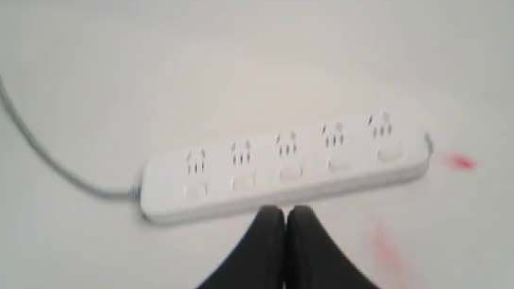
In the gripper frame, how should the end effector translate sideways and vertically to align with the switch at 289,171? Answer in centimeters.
In the gripper's frame, pointing the fingers straight at the switch at 289,171 calls for a shift of 1.0 cm to the right and 9.5 cm down.
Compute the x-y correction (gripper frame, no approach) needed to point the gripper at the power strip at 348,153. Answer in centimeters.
Shift 6.0 cm to the right and 8.0 cm down.
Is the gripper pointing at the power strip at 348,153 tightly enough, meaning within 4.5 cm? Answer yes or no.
no
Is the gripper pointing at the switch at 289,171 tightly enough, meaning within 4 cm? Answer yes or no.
no
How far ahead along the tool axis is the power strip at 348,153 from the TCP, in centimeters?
26.2 cm or so.
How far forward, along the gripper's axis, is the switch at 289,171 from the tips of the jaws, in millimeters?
I'd say 258 mm.
